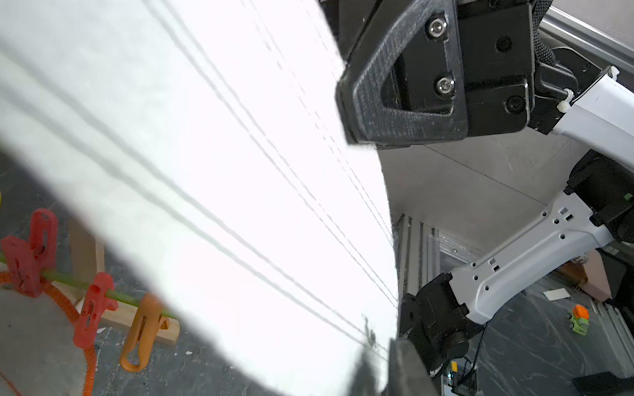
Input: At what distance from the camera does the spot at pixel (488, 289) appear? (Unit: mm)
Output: around 441mm
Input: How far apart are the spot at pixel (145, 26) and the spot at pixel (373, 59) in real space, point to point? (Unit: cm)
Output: around 6.4cm
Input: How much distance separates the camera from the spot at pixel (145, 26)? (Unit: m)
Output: around 0.041m
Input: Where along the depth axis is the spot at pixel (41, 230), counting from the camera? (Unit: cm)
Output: around 22.7cm
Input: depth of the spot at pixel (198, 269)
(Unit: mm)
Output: around 46mm
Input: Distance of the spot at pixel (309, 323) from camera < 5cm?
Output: nope
